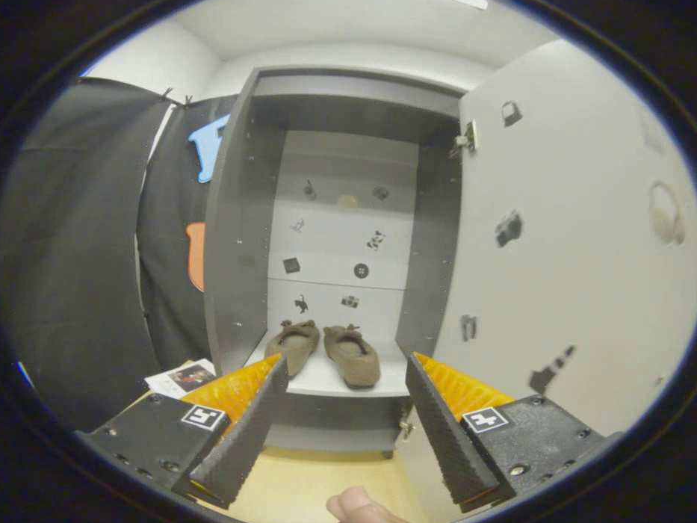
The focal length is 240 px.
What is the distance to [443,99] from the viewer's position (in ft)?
0.967

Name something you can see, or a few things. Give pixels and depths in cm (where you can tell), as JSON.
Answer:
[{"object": "grey shoe cabinet", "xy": [238, 238], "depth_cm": 37.5}, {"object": "light wooden floor", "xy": [309, 486]}, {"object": "printed paper", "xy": [182, 377], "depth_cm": 53.6}]

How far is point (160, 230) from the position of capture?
0.760 metres

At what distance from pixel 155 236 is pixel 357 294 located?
2.750ft

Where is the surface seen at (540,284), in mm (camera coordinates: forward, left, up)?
(160, -163, -20)

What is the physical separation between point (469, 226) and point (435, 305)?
175mm

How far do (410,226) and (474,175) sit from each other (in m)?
0.328

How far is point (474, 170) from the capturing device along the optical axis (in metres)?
0.280

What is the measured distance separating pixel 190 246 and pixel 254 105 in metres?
0.683

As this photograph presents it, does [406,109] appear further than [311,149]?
No

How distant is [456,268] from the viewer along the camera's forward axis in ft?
1.074

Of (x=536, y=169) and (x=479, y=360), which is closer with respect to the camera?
(x=536, y=169)

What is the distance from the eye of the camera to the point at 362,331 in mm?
631

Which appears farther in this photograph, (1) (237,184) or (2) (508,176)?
(1) (237,184)

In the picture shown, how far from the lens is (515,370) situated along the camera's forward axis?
165mm

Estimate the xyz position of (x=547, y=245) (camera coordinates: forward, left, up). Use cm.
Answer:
(15.4, -16.6, 1.8)

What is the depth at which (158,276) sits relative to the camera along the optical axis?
76.3cm

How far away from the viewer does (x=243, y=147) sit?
1.038ft
